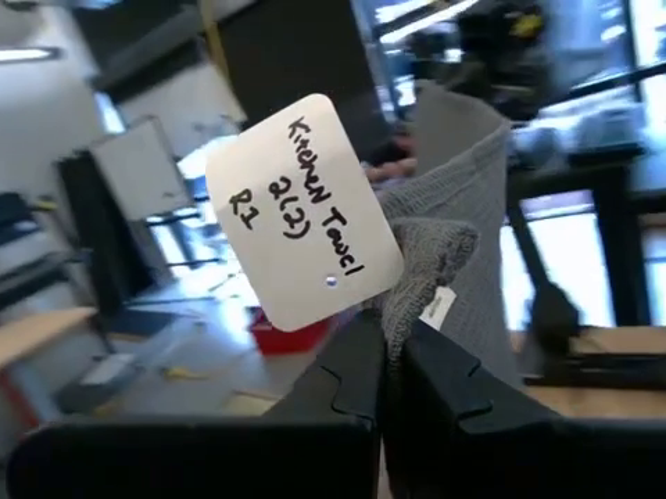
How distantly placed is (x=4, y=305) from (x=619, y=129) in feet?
10.897

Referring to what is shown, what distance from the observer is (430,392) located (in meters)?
0.072

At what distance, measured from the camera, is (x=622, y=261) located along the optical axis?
1.032 m

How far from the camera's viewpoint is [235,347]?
10.497 ft

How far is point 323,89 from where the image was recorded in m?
3.430

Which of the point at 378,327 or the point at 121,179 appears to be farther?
the point at 121,179

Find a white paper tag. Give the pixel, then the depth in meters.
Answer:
(307, 211), 0.116 meters

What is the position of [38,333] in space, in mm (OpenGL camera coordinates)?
(-1407, -401, -2152)

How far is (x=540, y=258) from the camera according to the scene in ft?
2.500

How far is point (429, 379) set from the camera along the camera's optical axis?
0.238 feet

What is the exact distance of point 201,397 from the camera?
8.646 feet

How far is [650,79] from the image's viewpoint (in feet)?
9.023

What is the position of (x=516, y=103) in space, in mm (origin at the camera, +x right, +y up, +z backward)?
(187, 148, -451)

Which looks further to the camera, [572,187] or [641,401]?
[572,187]

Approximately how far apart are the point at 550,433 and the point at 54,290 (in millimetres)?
3650

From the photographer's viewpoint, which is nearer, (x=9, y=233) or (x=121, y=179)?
(x=9, y=233)

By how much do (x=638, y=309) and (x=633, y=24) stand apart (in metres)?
2.494

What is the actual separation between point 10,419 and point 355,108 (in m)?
3.106
